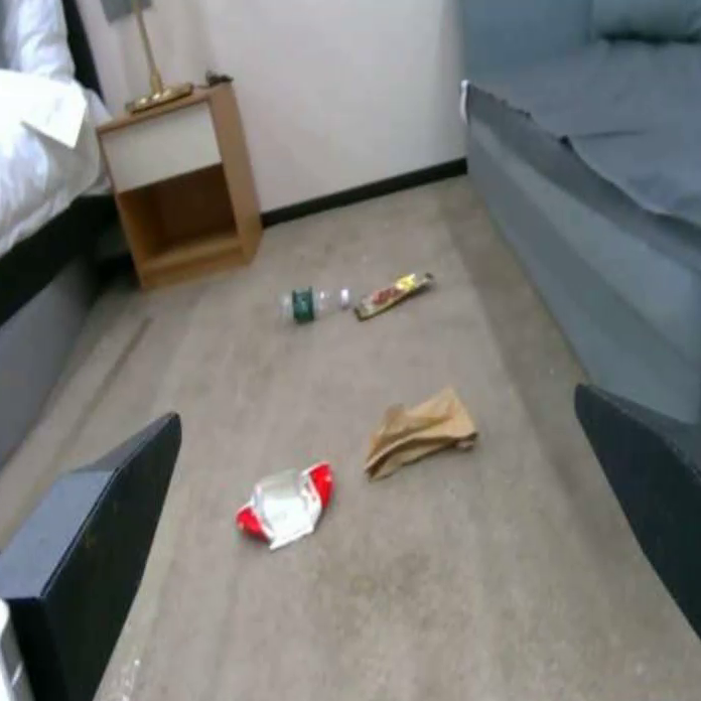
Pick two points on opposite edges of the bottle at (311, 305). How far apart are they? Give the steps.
True size ≈ 18.2 cm
Edge pixels: (280, 305), (349, 305)
Apparent size = 349 - 280 = 69 px
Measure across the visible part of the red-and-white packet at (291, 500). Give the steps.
True size ≈ 10.0 cm
Edge pixels: (260, 481), (318, 518)
Apparent size = √((318 - 260)² + (518 - 481)²) = 69 px
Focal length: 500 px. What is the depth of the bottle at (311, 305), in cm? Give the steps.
Depth = focal length · true size / apparent size = 500 · 18.2 / 69 = 131.9 cm
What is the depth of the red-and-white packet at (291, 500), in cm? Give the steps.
Depth = focal length · true size / apparent size = 500 · 10.0 / 69 = 72.5 cm
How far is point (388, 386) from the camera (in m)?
0.996
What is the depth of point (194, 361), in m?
1.286
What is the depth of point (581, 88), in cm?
102.8
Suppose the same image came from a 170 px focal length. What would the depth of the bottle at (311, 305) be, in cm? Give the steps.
Depth = focal length · true size / apparent size = 170 · 18.2 / 69 = 44.8 cm
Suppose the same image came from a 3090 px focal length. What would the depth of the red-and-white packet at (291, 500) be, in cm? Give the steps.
Depth = focal length · true size / apparent size = 3090 · 10.0 / 69 = 447.8 cm
